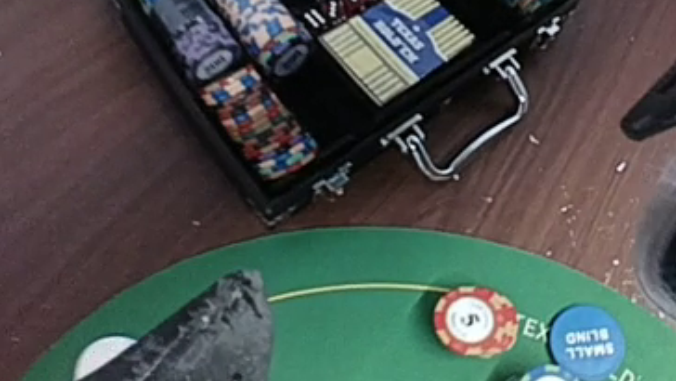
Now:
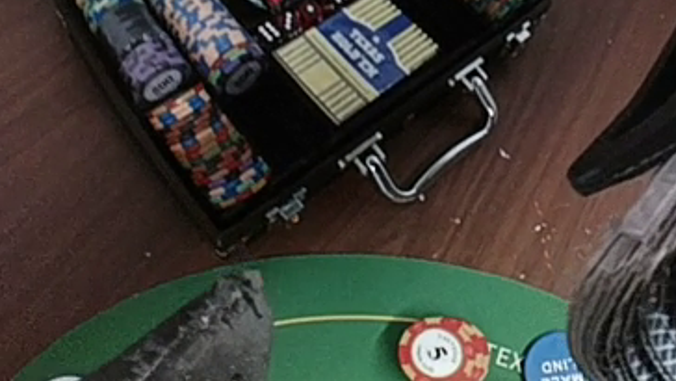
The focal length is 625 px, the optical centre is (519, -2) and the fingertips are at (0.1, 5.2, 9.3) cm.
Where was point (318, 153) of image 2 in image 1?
[362, 131]
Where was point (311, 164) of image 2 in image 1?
[356, 140]
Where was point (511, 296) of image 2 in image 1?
[539, 270]
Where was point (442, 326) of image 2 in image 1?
[475, 295]
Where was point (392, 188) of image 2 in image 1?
[430, 166]
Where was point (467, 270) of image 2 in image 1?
[498, 245]
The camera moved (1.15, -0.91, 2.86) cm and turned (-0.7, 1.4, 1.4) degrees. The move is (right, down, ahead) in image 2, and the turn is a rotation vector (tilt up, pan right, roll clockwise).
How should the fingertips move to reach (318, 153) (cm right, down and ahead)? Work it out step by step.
Match in image 1: (362, 131)
Lens distortion: too large to triangulate
Estimated depth ≈ 32.3 cm
Right of the camera ≈ -11.0 cm
Down from the camera ≈ 8.5 cm
Offset = (right, down, depth) − fingertips = (-11.0, 8.5, 32.3) − (0.1, 5.2, 9.3) = (-11.1, 3.3, 23.0) cm
Between the fingers? no
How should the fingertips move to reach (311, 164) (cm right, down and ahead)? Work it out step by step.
Match in image 1: (356, 140)
Lens distortion: too large to triangulate
Estimated depth ≈ 31.6 cm
Right of the camera ≈ -11.2 cm
Down from the camera ≈ 8.9 cm
Offset = (right, down, depth) − fingertips = (-11.2, 8.9, 31.6) − (0.1, 5.2, 9.3) = (-11.3, 3.7, 22.3) cm
Between the fingers? no
